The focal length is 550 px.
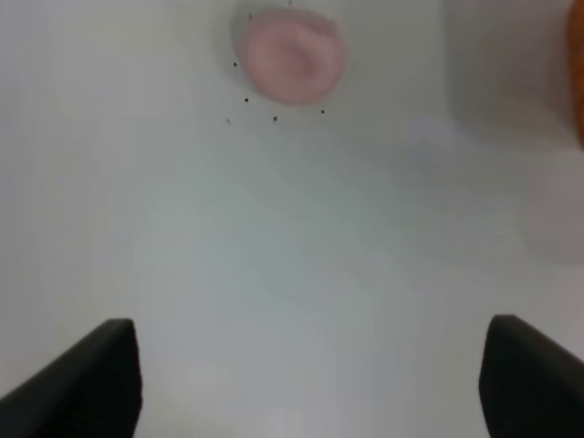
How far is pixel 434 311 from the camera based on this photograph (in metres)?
0.397

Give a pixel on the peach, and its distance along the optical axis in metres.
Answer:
[291, 54], 0.404 metres

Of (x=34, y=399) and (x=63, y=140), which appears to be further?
(x=63, y=140)

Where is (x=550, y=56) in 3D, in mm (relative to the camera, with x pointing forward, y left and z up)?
(424, -192, 126)

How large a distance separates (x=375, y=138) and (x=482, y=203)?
0.301 feet

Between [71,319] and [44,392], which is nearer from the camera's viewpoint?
[44,392]

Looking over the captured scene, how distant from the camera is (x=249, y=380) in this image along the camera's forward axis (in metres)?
0.379

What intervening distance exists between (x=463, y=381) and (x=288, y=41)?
274 millimetres

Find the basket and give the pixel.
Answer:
(579, 82)

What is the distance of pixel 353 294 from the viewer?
15.45 inches

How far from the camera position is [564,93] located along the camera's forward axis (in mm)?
422

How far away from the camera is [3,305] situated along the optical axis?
367mm

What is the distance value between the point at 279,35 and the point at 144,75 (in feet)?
0.332

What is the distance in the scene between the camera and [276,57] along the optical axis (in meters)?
0.403

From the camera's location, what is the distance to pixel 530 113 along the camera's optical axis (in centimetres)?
41.8

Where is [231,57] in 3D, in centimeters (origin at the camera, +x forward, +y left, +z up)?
(40.2, 4.8, 11.9)

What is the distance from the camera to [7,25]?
1.275ft

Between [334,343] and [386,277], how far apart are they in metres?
0.059
